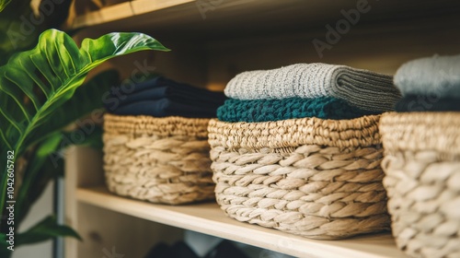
lens-to-beige woven basket at (x=302, y=175) distance (meters):
1.17
farther from lens, the spot at pixel (x=312, y=170) or the navy blue folded clothing at (x=168, y=92):
navy blue folded clothing at (x=168, y=92)
the teal folded blanket camera range (meters):
1.21
the gray knit sweater at (x=316, y=85) distance from lens (meters):
1.19
camera range to the spot at pixel (x=281, y=159) (meters):
1.21
depth to the spot at pixel (x=282, y=0) (meters):
1.29
the spot at pixel (x=81, y=172) z-depth (meters):
1.68
